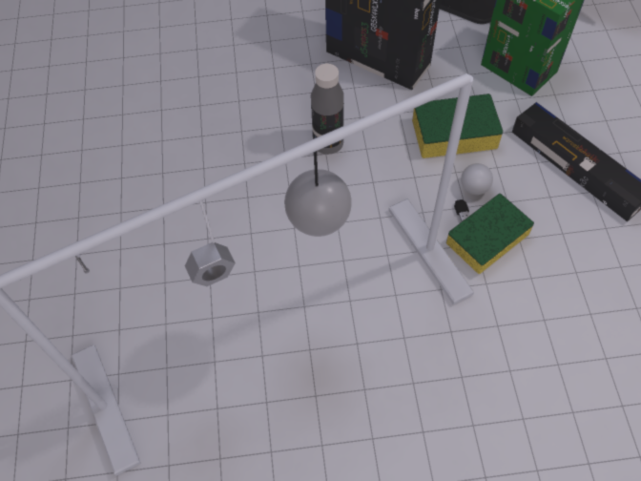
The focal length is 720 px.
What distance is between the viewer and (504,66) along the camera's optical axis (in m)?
1.071

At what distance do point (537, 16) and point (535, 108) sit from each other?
12.5cm

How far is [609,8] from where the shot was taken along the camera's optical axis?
1161 millimetres

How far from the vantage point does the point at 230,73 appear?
3.640ft

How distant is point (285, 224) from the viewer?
0.971 m

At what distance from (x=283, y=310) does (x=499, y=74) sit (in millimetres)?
499

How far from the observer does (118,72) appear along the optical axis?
1117 mm

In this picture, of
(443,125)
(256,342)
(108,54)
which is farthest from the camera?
(108,54)

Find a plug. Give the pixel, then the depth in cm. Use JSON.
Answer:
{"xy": [462, 209], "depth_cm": 96.5}

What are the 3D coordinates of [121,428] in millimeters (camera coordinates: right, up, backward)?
(-229, -217, -824)

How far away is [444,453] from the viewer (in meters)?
0.814

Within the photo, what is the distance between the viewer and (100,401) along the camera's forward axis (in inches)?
32.10

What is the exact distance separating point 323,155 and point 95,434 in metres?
0.480

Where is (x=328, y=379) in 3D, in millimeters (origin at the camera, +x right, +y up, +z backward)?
(10, -166, -861)

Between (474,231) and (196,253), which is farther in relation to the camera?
(474,231)

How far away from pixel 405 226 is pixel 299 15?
0.437 meters

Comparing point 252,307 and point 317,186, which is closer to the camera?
point 317,186

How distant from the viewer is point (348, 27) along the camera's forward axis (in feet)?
3.457

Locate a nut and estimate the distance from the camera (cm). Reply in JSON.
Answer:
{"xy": [209, 264], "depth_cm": 66.1}

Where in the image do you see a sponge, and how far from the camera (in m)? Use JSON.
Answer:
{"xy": [489, 233], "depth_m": 0.922}

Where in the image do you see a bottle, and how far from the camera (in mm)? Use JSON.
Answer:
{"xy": [327, 105], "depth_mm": 939}
